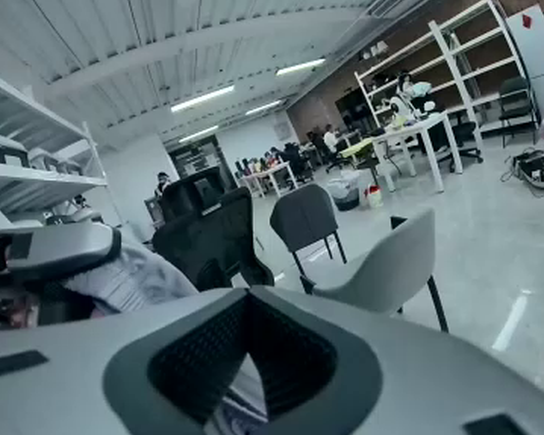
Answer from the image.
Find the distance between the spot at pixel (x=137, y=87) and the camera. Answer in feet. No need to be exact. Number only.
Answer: 10
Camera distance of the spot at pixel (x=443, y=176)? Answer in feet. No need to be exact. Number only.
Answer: 9
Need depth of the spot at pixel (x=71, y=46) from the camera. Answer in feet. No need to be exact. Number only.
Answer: 5
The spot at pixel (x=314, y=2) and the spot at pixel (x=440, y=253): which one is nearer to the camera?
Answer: spot at pixel (x=440, y=253)
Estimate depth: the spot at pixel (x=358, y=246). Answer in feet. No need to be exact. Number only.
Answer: 7
